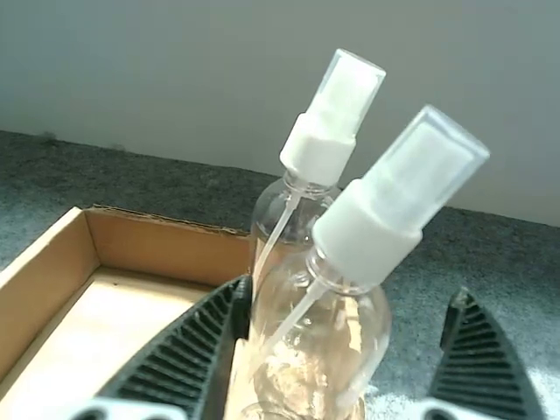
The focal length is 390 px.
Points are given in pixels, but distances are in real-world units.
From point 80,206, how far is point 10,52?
14.8cm

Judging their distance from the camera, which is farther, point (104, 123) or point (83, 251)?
point (104, 123)

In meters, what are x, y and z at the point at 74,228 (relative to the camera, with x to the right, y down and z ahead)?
(-0.111, 0.009, 0.204)

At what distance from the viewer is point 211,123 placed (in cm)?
32.4

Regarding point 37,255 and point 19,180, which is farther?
point 19,180

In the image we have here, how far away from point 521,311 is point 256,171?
0.221 m

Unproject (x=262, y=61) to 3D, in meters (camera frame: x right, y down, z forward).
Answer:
(-0.020, -0.110, 0.291)

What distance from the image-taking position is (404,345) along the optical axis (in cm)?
21.4

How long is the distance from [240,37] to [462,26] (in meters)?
0.151

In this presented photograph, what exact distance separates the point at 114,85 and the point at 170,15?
7.6cm

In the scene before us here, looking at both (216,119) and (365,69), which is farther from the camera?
(216,119)

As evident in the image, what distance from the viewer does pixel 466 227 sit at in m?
0.317

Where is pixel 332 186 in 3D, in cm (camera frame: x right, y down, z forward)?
(1.6, -0.9, 14.2)

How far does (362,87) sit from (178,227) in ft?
0.424

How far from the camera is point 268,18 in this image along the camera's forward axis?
10.78 inches

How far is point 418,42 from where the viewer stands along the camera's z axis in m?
0.270

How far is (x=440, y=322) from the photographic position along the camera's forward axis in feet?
0.755

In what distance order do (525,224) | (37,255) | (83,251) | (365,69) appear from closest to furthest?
(365,69)
(37,255)
(83,251)
(525,224)

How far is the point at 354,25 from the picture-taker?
27.0 centimetres

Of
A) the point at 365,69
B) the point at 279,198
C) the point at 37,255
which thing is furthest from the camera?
the point at 37,255

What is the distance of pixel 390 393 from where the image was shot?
0.623ft

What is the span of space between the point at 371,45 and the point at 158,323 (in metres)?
0.225

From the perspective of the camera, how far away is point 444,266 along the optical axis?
27.2 cm
